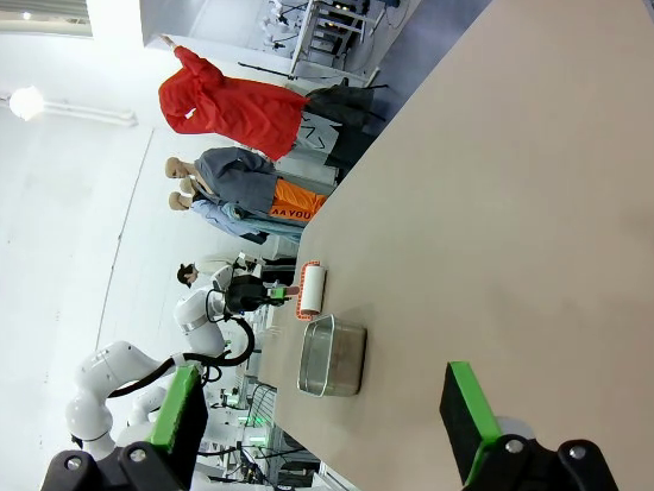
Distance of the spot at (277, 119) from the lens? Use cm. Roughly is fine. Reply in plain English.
The camera is separated from the spot at (277, 119) by 250 centimeters.
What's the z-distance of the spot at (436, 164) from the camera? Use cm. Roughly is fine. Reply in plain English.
The spot at (436, 164) appears at a camera distance of 52 centimeters.
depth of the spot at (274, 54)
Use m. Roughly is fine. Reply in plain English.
From the viewpoint of this photo, the spot at (274, 54) is 3.98 meters away.
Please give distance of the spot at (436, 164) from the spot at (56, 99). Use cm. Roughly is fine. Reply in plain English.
The direct distance between the spot at (436, 164) and the spot at (56, 99) works out to 501 centimeters.
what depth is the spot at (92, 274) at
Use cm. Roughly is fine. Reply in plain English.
Along the camera's viewing axis, the spot at (92, 274) is 404 centimeters out.
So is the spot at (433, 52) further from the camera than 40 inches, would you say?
yep
